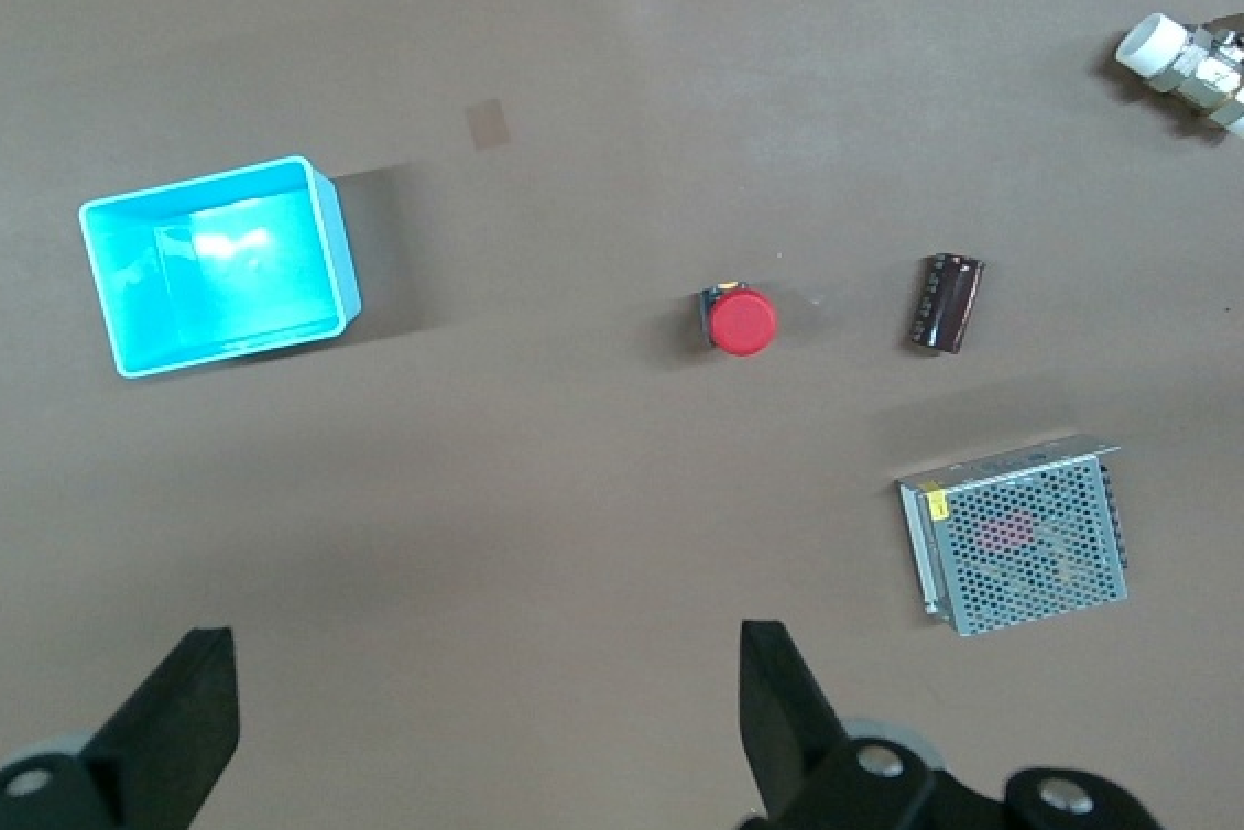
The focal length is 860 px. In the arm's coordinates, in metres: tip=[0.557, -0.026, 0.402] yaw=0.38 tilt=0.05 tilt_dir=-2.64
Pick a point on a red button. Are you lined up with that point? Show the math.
Red button: at (736, 324)
Where the gripper would land: (563, 356)
Offset right in the image ≈ 0.103 m
Offset up in the image ≈ 0.028 m
Image right, in the arm's axes = (cos(yaw), sin(yaw)) = (cos(0.38), sin(0.38)) = (0.929, 0.371)
Image up, in the arm's axes = (-sin(yaw), cos(yaw)) = (-0.371, 0.929)
Move = offset right × image right + offset up × image up = 0.103 × (0.929, 0.371) + 0.028 × (-0.371, 0.929) = (0.085, 0.064) m
Target = tip + move = (0.557, -0.026) + (0.085, 0.064) = (0.642, 0.038) m
Length of the move = √(0.085² + 0.064²) = 0.106 m
Lined up (within 0.02 m)? 0.106 ≥ 0.02, so no
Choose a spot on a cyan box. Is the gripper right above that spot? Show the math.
Cyan box: at (342, 258)
Where the gripper would land: (563, 356)
Offset right in the image ≈ -0.138 m
Offset up in the image ≈ 0.069 m
Image right, in the arm's axes = (cos(yaw), sin(yaw)) = (cos(0.38), sin(0.38)) = (0.929, 0.371)
Image up, in the arm's axes = (-sin(yaw), cos(yaw)) = (-0.371, 0.929)
Move = offset right × image right + offset up × image up = -0.138 × (0.929, 0.371) + 0.069 × (-0.371, 0.929) = (-0.154, 0.013) m
Target = tip + move = (0.557, -0.026) + (-0.154, 0.013) = (0.403, -0.013) m
Length of the move = √((-0.154)² + 0.013²) = 0.155 m
Lined up (within 0.02 m)? 0.155 ≥ 0.02, so no
